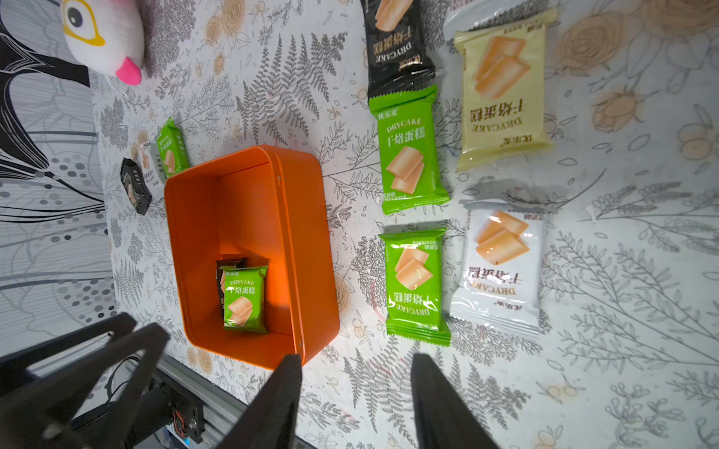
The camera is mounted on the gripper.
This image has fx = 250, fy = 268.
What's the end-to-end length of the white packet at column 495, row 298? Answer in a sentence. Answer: The longest side of the white packet at column 495, row 298 is approximately 7.9 centimetres.
